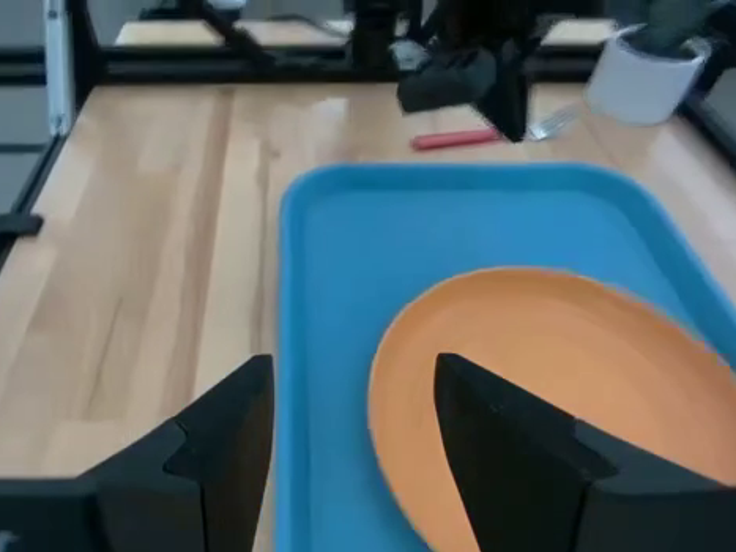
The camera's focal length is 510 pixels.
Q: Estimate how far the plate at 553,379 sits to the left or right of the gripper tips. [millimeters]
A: Right 165 millimeters
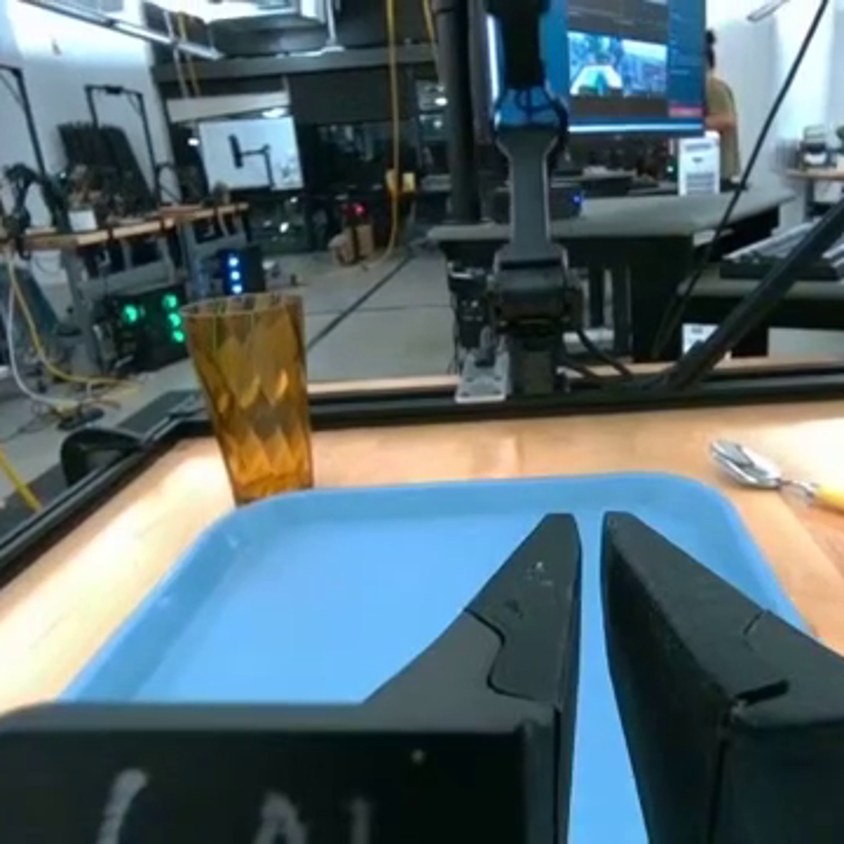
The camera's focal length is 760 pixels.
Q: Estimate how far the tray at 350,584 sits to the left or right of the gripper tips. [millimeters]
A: Left 121 millimeters
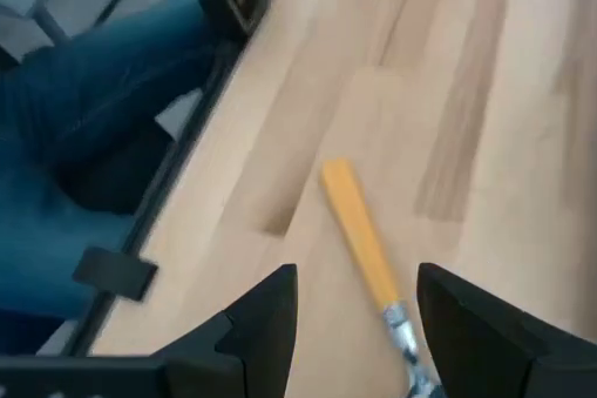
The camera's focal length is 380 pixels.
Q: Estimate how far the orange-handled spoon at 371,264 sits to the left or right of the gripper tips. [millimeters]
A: Right 15 millimeters
